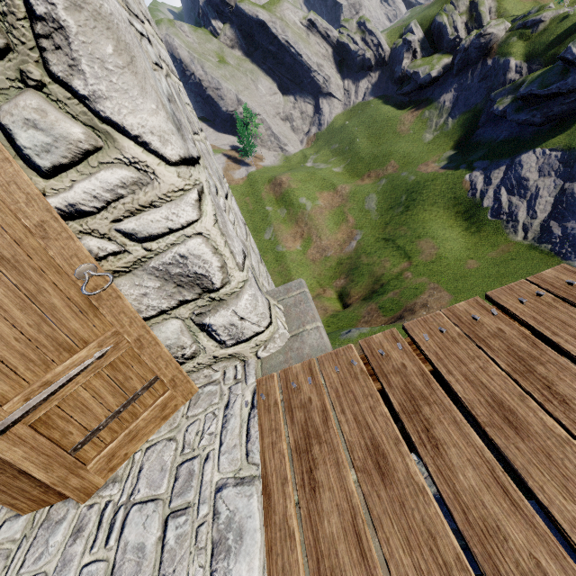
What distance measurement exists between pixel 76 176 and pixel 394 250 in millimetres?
43346

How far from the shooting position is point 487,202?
38.3 metres

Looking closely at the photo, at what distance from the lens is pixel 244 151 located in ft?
205

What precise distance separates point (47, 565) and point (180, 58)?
295ft

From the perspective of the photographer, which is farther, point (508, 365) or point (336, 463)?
point (508, 365)

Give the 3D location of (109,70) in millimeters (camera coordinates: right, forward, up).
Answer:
(-751, 1211, 914)

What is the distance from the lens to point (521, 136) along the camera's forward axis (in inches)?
1506

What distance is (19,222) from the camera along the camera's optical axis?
4.22 feet

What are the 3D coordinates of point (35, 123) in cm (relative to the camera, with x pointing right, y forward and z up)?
(-109, 125, 71)

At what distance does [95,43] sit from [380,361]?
201 cm

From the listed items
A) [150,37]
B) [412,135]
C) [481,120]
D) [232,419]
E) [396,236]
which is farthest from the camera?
[412,135]

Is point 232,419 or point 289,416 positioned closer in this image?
point 289,416

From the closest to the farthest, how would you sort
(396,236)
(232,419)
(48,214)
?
1. (48,214)
2. (232,419)
3. (396,236)

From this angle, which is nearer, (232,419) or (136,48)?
(136,48)

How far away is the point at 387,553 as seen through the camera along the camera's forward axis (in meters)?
1.02

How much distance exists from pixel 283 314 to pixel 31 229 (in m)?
1.66

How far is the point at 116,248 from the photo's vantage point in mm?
1556

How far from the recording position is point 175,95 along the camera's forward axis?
9.80 feet

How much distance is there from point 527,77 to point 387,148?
2142 cm

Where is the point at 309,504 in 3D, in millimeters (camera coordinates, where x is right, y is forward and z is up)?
(90, 1224, -920)

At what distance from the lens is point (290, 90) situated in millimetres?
73375

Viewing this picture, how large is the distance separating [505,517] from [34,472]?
204 cm

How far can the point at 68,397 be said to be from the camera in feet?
4.95
